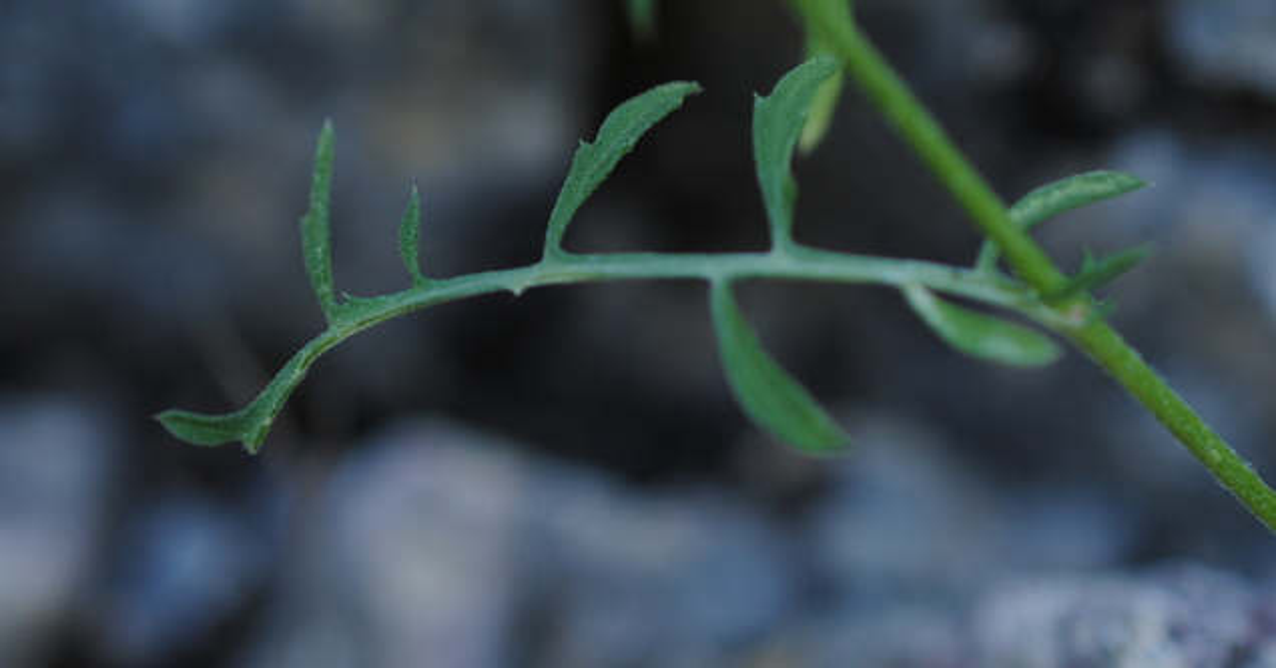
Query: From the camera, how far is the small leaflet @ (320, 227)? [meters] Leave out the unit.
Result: 0.110
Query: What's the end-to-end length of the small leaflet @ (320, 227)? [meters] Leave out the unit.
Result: 0.011
